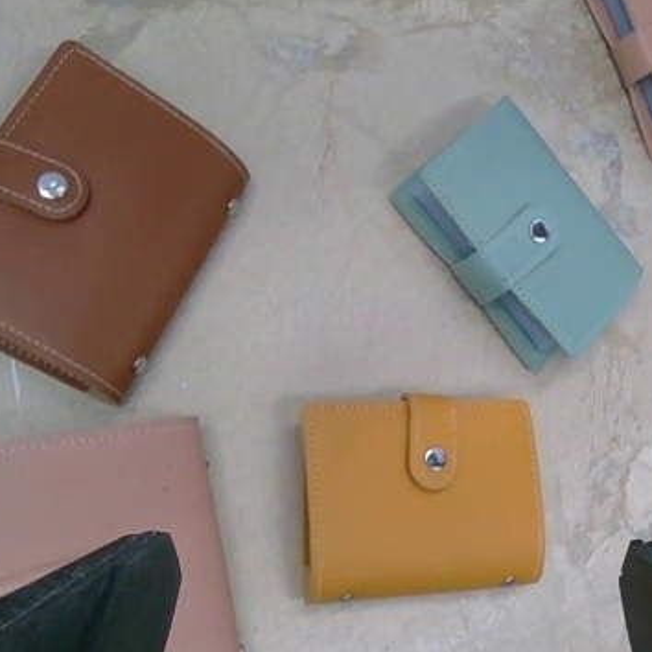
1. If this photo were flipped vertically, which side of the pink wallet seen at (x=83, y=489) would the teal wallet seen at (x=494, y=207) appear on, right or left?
right
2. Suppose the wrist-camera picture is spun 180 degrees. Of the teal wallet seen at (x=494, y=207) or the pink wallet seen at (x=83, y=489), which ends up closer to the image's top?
the pink wallet
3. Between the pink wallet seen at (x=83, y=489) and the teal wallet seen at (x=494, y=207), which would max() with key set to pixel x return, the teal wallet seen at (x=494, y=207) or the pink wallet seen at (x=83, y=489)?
the teal wallet
